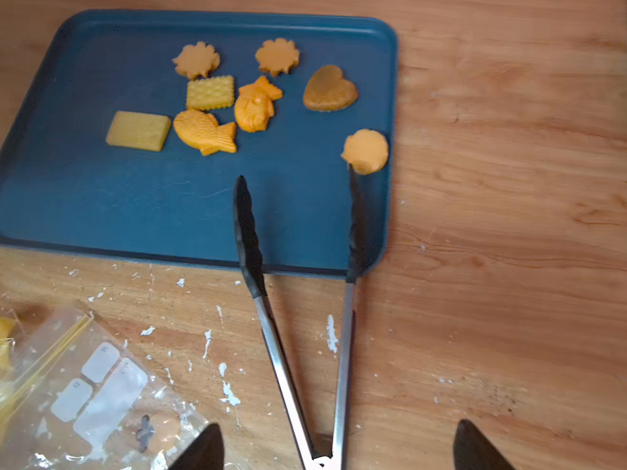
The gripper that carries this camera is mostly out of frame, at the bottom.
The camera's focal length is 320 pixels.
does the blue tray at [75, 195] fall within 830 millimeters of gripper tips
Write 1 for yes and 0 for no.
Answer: 1
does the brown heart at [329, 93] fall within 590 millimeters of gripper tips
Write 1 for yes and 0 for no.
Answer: 1
